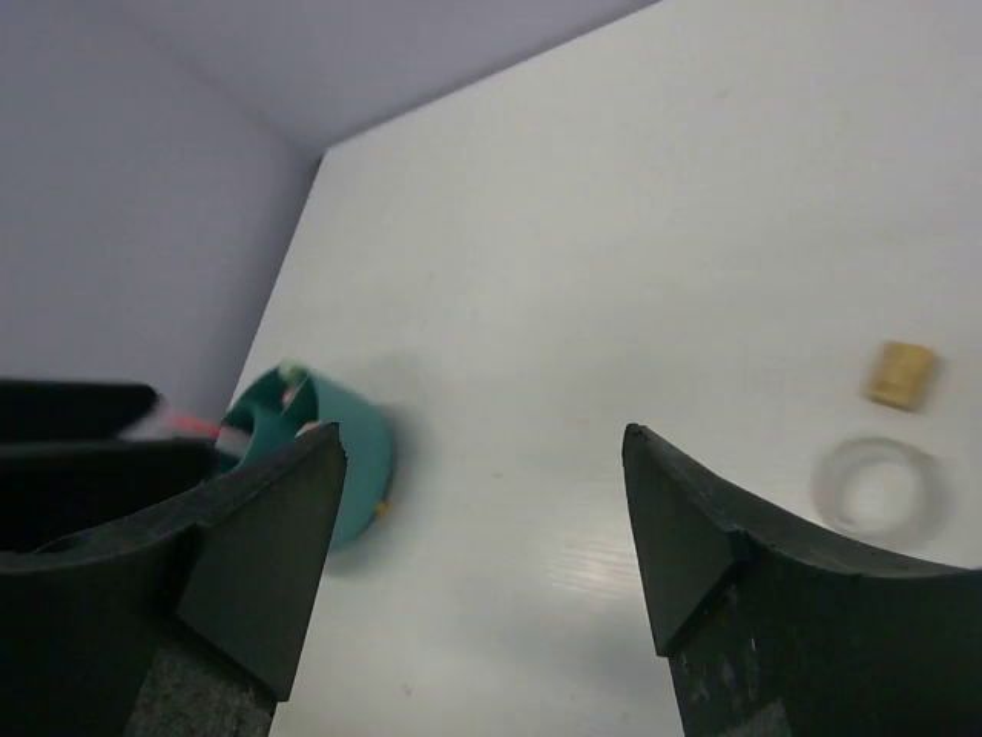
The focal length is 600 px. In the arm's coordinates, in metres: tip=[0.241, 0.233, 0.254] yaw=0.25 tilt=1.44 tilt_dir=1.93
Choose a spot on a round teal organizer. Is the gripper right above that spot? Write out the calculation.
Round teal organizer: at (261, 415)
Going straight down, the gripper lands at: (777, 586)
Gap right in the image ≈ -0.309 m
Gap up in the image ≈ 0.137 m
Image right, in the arm's axes = (cos(yaw), sin(yaw)) = (cos(0.25), sin(0.25)) = (0.969, 0.247)
Image up, in the arm's axes = (-sin(yaw), cos(yaw)) = (-0.247, 0.969)
Move = gap right × image right + gap up × image up = -0.309 × (0.969, 0.247) + 0.137 × (-0.247, 0.969) = (-0.333, 0.056) m
New position = tip + move = (0.241, 0.233) + (-0.333, 0.056) = (-0.092, 0.289) m
Length of the move = √((-0.333)² + 0.056²) = 0.338 m
Lined up (within 0.02 m)? 0.338 ≥ 0.02, so no
